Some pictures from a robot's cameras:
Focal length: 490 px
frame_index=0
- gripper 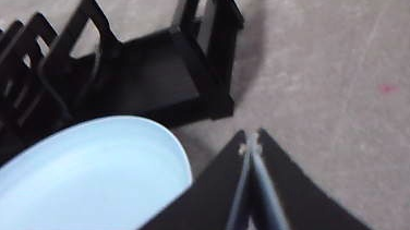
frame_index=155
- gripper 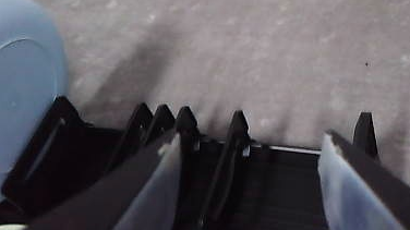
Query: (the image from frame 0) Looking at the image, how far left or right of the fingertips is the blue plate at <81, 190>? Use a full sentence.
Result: Taken left-right from the claw, the blue plate at <81, 190> is located 11.1 centimeters left.
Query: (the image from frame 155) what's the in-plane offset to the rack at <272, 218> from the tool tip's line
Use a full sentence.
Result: The lateral and vertical move bringing the gripper in line with the rack at <272, 218> is 1.8 centimeters right and 21.8 centimeters down.
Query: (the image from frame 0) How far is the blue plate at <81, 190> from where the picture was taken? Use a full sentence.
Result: The scene depth at the blue plate at <81, 190> is 32.4 centimeters.
